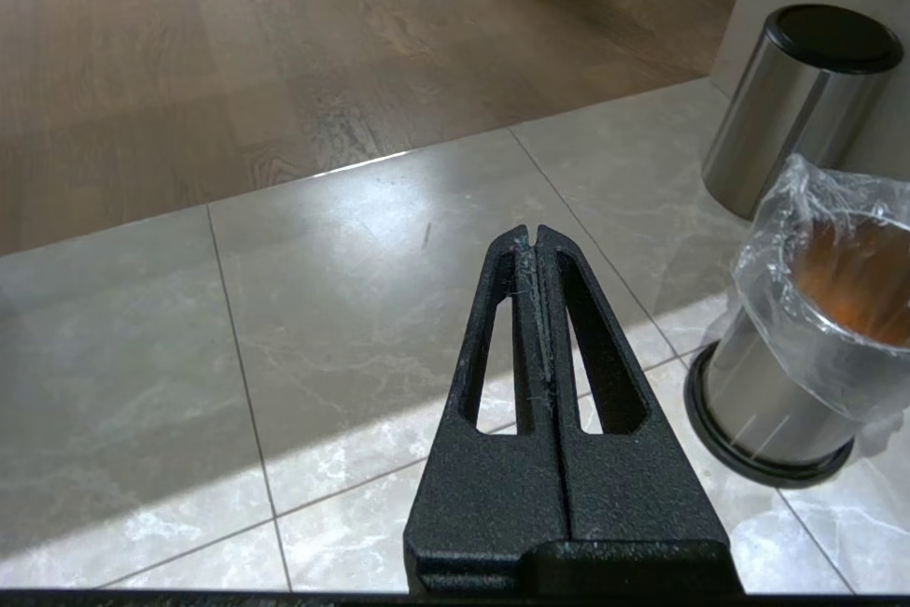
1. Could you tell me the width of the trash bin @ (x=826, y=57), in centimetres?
19.9
